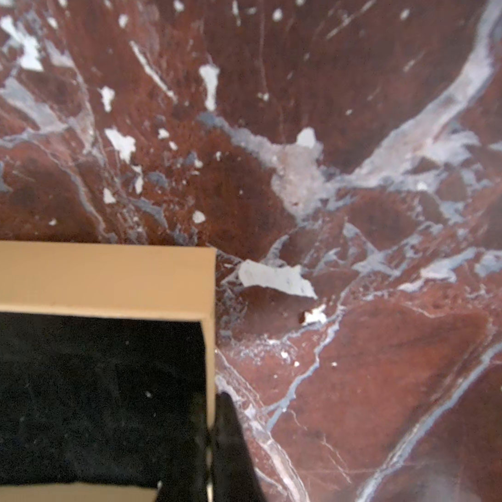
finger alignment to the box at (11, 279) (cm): 5 left, then 4 up
